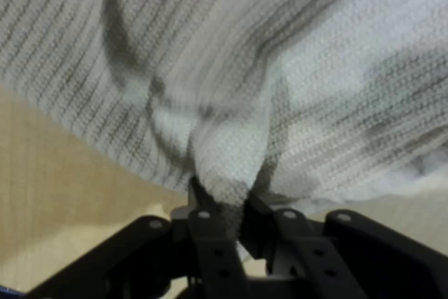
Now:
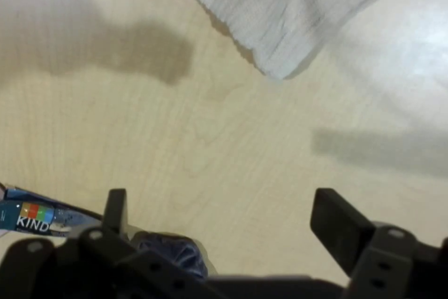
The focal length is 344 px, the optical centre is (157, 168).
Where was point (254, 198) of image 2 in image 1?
hidden
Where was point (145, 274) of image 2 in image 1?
on the gripper
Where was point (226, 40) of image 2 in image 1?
out of view
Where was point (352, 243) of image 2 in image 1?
on the gripper
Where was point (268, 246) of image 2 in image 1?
out of view
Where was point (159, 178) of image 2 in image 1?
hidden
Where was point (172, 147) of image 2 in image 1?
hidden
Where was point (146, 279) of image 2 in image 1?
on the gripper
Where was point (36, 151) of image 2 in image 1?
out of view
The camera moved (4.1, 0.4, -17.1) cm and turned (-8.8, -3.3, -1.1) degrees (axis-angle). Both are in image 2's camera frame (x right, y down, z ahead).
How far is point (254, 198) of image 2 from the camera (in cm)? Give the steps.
In image 1: hidden, so can't triangulate
Estimated depth ~ 35.3 cm
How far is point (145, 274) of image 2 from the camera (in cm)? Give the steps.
In image 1: it moves with the camera, so can't triangulate
Estimated depth ~ 8.9 cm
